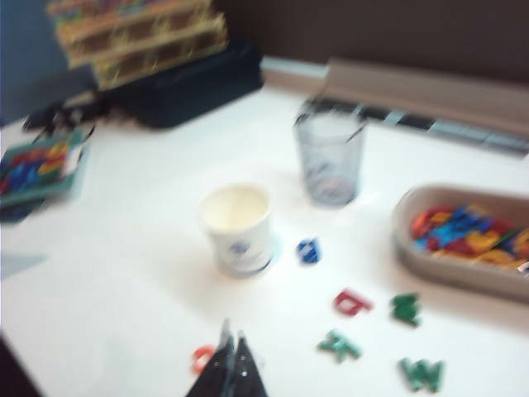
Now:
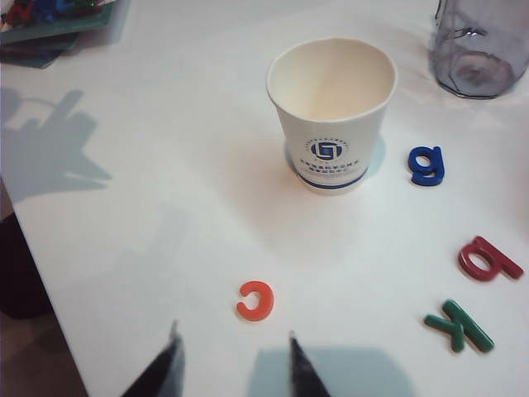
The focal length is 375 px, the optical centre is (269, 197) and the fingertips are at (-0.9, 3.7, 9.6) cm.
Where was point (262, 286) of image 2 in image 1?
[209, 347]
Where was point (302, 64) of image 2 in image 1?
[217, 200]
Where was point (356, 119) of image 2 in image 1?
[251, 226]
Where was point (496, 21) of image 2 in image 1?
[337, 160]
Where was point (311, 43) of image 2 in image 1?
[221, 188]
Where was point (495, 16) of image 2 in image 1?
[336, 157]
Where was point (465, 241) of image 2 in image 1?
[338, 292]
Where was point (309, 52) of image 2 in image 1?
[221, 193]
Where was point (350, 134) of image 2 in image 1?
[250, 236]
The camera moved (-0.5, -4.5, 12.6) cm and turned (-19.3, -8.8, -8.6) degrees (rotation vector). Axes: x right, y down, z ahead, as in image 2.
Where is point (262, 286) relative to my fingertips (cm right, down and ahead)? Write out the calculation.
In image 1: (209, 347)
Lens distortion: small
With the camera's turn undone = (209, 347) rotated by (19.3, 8.8, 8.6) degrees = (259, 207)
Disparity in y = 207 - 286 = -79 px
Pixels from centre = 207 - 197 = 10 px
Depth = (focal length · move down - pixels from centre · move ahead) / disparity = (375 · (-4.5) - 10 · 12.6) / (-79) = (-1687.5 - 126) / (-79) = -1813.5 / (-79) = 23.0 cm
Right of the camera = (x - centre x) · depth / focal length = (262 - 269) · 23.0 / 375 = -0.4 cm
Down from the camera = (y - centre y) · depth / focal length = (286 - 197) · 23.0 / 375 = 5.5 cm
Offset = (right, down, depth) - fingertips = (-0.4, 5.5, 23.0) - (-0.9, 3.7, 9.6) = (0.5, 1.8, 13.4) cm
Between the fingers? no
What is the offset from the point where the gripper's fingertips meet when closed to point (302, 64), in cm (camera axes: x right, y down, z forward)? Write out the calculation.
In image 1: (217, 200)
Lens distortion: small, but the point shifts too little to triangulate reliably
Depth ≈ 24.2 cm
Right of the camera = (x - centre x) · depth / focal length = (302 - 269) · 24.2 / 375 = 2.1 cm
Down from the camera = (y - centre y) · depth / focal length = (64 - 197) · 24.2 / 375 = -8.6 cm
Offset = (right, down, depth) - fingertips = (2.1, -8.6, 24.2) - (-0.9, 3.7, 9.6) = (3.0, -12.3, 14.6) cm
Between the fingers? no
